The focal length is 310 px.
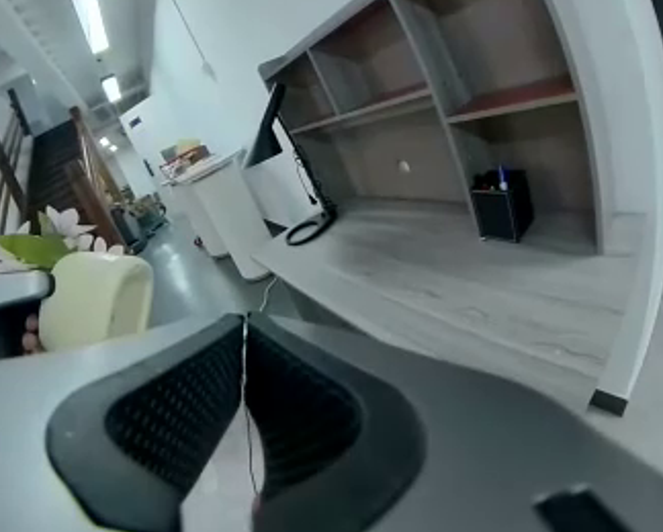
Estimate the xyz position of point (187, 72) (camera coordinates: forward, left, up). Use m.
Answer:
(1.937, 1.119, 1.512)

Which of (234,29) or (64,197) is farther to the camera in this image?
(64,197)

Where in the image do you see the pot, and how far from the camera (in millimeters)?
(99,303), 224 millimeters

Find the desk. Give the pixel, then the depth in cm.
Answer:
(459, 262), 66.8 cm

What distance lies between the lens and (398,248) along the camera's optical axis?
2.641 feet

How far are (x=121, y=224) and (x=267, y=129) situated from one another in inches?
133.21

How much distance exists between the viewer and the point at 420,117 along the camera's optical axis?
767 mm

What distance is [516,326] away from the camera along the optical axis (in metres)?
0.487

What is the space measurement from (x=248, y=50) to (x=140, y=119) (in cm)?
330.6

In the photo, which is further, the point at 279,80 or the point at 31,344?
the point at 279,80

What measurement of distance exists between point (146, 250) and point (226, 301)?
7.591ft

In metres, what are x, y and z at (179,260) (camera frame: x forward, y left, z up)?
(2.820, 1.464, -0.009)

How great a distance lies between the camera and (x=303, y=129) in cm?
96.2

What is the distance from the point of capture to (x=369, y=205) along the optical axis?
1082 millimetres

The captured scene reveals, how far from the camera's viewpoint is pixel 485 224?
0.665 meters

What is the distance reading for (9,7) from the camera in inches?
33.55

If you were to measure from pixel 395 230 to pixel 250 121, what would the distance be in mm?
1222

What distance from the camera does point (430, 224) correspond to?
2.744 feet

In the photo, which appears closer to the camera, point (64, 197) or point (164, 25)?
point (164, 25)
